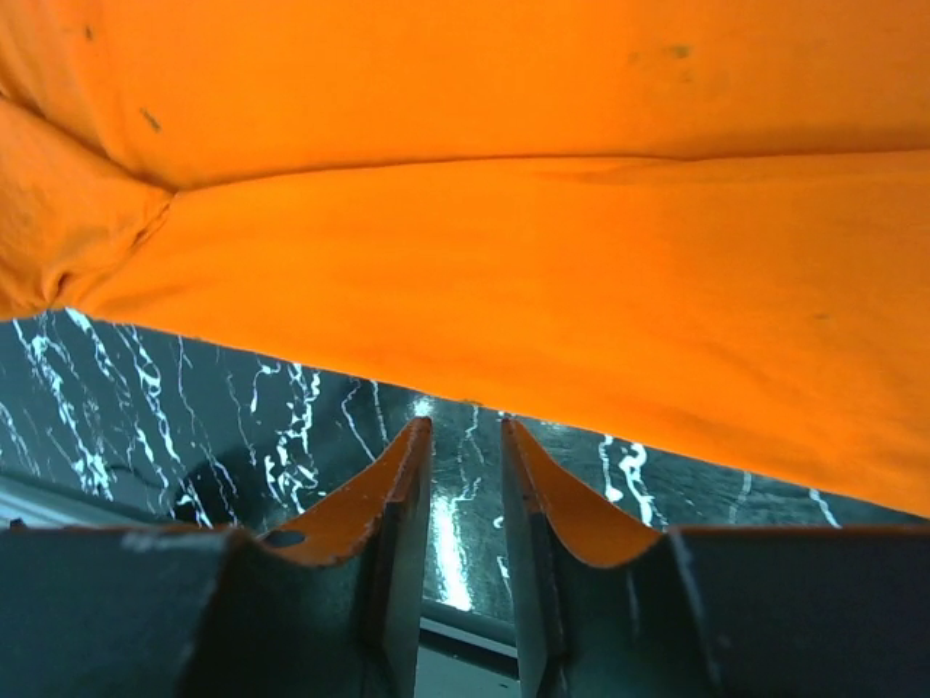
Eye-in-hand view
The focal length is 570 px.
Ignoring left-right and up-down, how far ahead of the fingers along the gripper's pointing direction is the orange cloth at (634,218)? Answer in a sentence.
That'd be 8.9 centimetres.
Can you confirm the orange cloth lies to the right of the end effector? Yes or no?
yes
